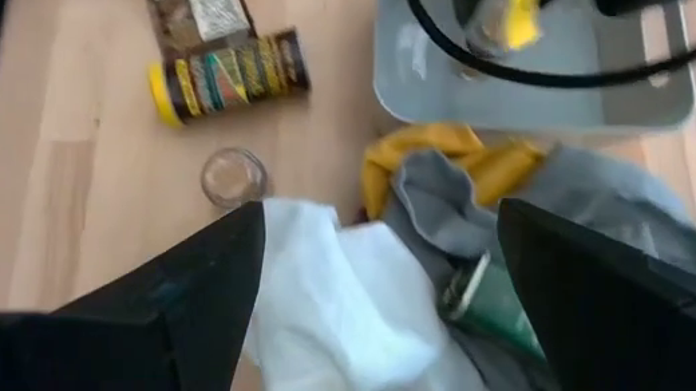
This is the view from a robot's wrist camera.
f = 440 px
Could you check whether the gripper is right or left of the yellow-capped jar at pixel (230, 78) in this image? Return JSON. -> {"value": "right"}
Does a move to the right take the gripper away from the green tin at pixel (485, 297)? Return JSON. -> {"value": false}
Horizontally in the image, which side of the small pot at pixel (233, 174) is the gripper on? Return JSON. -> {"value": "right"}
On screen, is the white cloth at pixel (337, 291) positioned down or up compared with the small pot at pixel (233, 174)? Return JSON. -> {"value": "down"}
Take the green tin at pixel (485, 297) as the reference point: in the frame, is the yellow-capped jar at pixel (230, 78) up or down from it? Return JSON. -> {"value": "up"}
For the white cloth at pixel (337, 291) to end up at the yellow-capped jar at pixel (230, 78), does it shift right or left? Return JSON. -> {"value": "left"}
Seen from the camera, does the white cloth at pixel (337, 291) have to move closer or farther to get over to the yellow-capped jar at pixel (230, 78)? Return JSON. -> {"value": "farther"}
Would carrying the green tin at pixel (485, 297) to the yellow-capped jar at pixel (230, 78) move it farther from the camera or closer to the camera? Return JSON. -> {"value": "farther"}
